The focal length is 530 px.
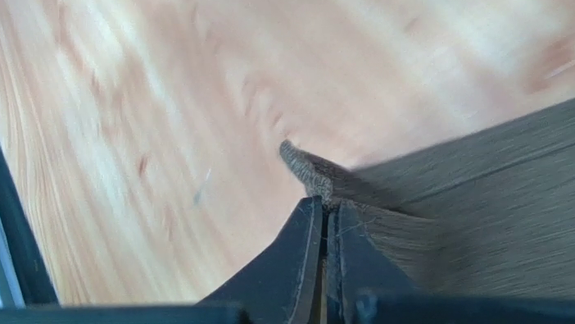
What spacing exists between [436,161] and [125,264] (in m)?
0.18

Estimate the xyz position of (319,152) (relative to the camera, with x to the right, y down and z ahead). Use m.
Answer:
(0.017, -0.005, 0.262)

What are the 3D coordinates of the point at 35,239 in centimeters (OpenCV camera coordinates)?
(-15.5, 4.7, 33.7)

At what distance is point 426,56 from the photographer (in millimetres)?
247

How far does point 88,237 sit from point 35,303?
54 mm

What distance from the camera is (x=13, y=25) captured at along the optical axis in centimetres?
39.7

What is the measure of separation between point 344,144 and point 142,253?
12.8 centimetres

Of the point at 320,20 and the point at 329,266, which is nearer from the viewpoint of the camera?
the point at 329,266

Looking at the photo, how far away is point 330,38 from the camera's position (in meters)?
0.27

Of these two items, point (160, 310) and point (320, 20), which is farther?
point (320, 20)

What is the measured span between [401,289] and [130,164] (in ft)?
0.84

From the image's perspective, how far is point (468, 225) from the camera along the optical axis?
22.2 centimetres

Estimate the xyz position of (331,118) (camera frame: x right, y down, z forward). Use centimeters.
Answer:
(2.2, -2.2, 26.3)

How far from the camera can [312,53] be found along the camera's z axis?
276mm

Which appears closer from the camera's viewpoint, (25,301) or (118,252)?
(118,252)

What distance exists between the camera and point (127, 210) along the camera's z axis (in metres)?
0.31

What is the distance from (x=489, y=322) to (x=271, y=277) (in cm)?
6.1

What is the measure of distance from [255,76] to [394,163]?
94 millimetres

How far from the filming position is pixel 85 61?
1.160 feet

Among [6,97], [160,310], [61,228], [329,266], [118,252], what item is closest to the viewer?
[160,310]

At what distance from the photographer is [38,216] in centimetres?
34.0

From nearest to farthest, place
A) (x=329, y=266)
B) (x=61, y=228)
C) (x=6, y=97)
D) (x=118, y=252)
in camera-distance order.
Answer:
(x=329, y=266)
(x=118, y=252)
(x=61, y=228)
(x=6, y=97)

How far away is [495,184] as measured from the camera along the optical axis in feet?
0.72
